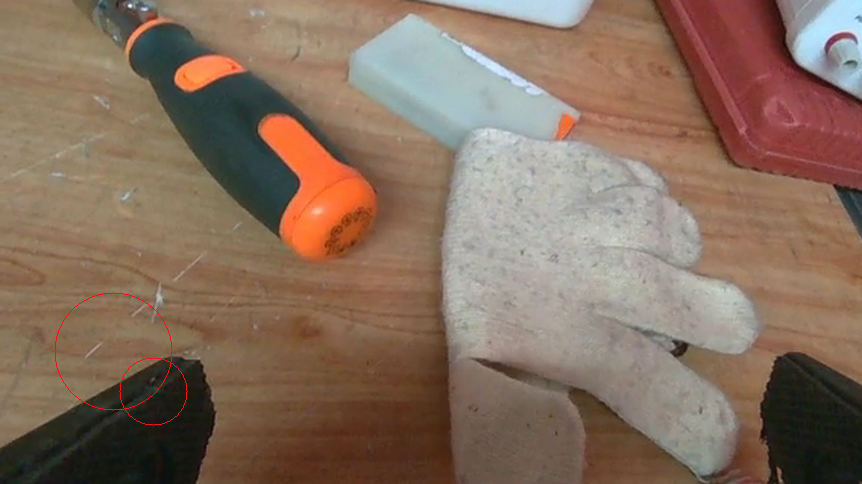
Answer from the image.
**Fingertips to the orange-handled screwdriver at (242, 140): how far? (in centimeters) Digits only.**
13.2

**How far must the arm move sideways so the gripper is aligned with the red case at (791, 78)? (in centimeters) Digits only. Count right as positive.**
+15.2

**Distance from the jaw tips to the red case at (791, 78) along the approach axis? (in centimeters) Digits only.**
22.0

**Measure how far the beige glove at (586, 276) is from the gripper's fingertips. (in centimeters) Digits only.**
12.0

